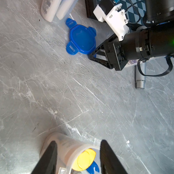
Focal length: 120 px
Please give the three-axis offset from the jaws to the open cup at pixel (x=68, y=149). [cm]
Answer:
Left by 1 centimetre; down by 6 centimetres; forward by 4 centimetres.
